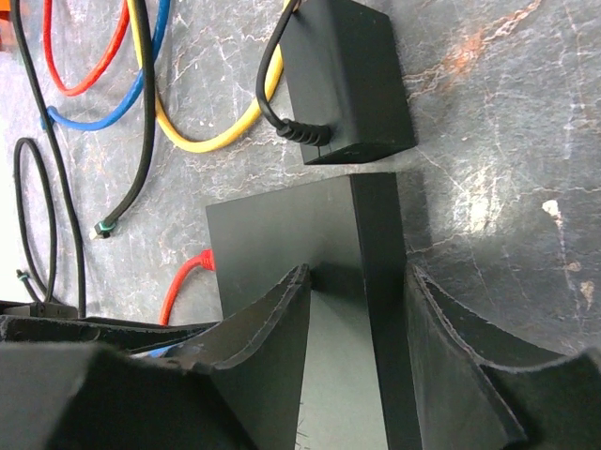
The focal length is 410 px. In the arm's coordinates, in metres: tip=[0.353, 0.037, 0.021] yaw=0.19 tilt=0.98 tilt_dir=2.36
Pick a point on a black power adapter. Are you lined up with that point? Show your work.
Black power adapter: at (338, 41)
Going straight down, the gripper lands at: (357, 272)
Offset right in the picture ≈ 0.008 m (as if seen from straight overhead; perspective puts the point's pixel left of the landing spot)
Offset up in the picture ≈ 0.076 m
Picture right, in the arm's axes = (cos(yaw), sin(yaw)) = (cos(0.19), sin(0.19)) = (0.982, 0.189)
Picture up, in the arm's axes = (-sin(yaw), cos(yaw)) = (-0.189, 0.982)
Move = offset right × picture right + offset up × picture up = 0.008 × (0.982, 0.189) + 0.076 × (-0.189, 0.982) = (-0.007, 0.076) m
Target = tip + move = (0.353, 0.037) + (-0.007, 0.076) = (0.346, 0.113) m
Length of the move = √((-0.007)² + 0.076²) = 0.076 m
Lined up (within 0.02 m)? 0.076 ≥ 0.02, so no
